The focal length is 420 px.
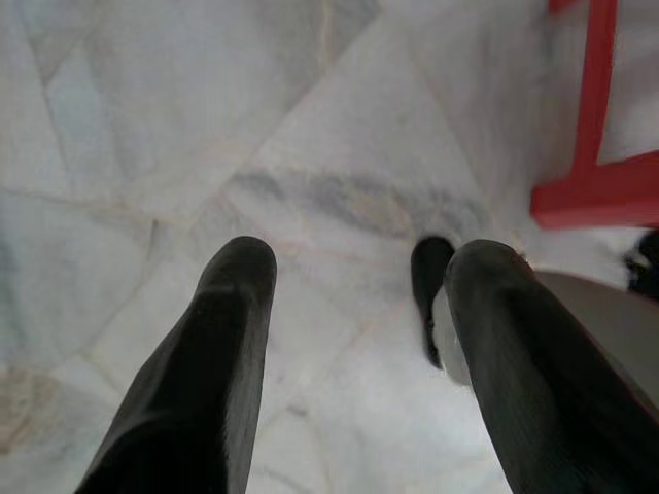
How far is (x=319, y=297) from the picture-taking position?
2.157ft

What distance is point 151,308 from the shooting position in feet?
2.30

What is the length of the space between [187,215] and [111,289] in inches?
7.53

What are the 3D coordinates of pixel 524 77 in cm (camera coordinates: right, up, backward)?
(27.0, 24.0, -57.8)

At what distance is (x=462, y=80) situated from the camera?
589 mm

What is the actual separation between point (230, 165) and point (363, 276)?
0.886 ft

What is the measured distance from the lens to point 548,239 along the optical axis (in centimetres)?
60.2

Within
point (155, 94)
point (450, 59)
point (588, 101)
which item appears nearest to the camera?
point (588, 101)

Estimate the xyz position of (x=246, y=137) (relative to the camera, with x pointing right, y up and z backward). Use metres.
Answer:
(-0.130, 0.172, -0.640)

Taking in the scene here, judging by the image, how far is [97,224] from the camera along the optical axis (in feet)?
2.28

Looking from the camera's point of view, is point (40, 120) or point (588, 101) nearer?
point (588, 101)

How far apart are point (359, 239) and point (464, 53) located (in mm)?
304

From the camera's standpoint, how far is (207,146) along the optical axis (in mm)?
651

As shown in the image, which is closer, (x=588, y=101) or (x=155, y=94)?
(x=588, y=101)

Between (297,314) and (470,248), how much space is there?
1.911 ft

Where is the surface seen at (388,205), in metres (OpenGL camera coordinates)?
(0.086, 0.066, -0.626)

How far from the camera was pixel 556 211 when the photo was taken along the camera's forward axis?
530 mm

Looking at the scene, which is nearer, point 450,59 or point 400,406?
point 450,59

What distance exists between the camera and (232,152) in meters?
0.65

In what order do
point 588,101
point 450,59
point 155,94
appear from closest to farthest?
point 588,101
point 450,59
point 155,94

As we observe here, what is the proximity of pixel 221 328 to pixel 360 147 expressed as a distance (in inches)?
22.88

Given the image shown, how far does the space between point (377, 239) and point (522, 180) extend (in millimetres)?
225

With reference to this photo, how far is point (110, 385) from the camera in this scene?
73.3 centimetres
